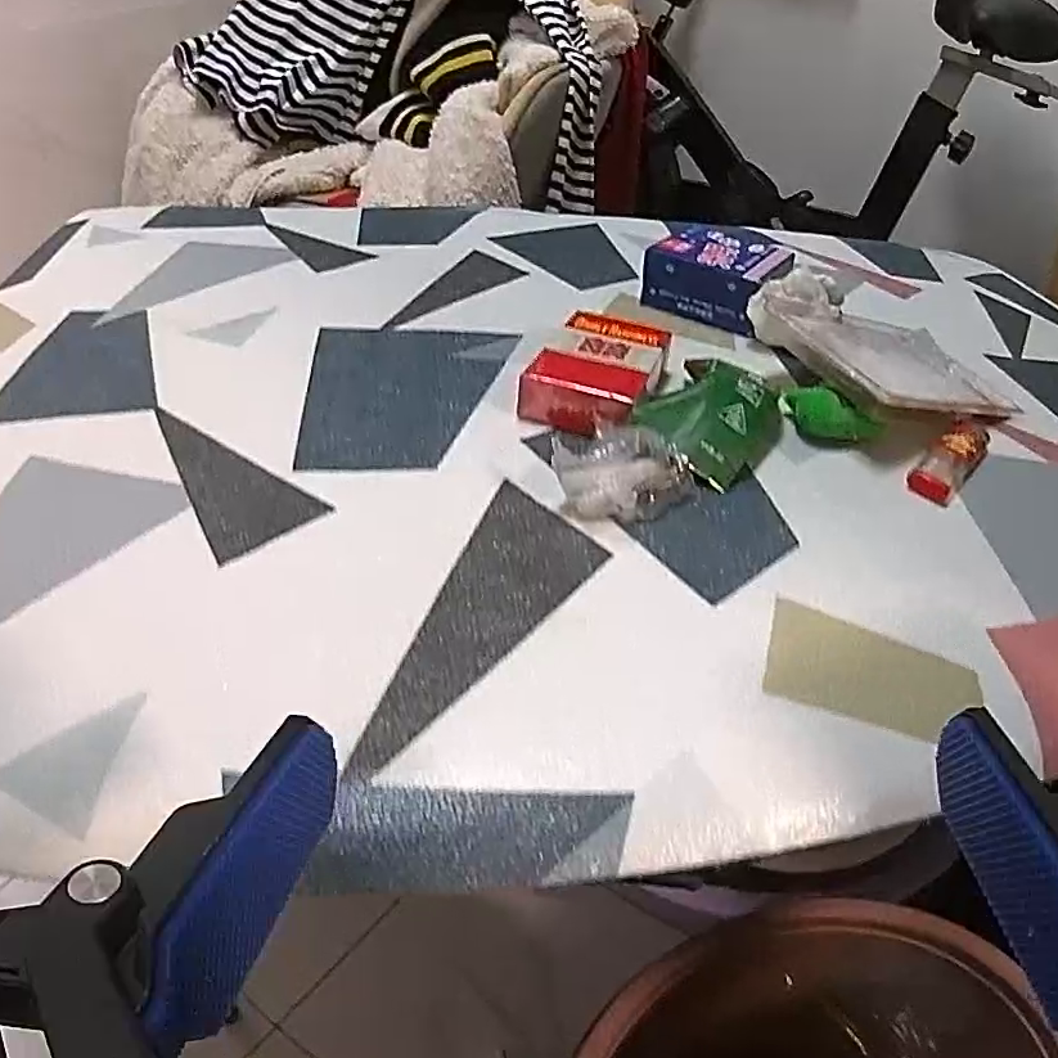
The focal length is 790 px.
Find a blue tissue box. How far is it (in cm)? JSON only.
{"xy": [703, 277], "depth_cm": 48.8}
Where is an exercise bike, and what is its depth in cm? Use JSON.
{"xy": [996, 27], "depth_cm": 86.5}
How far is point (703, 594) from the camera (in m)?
0.291
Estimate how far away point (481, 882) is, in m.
0.195
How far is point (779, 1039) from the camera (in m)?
0.420
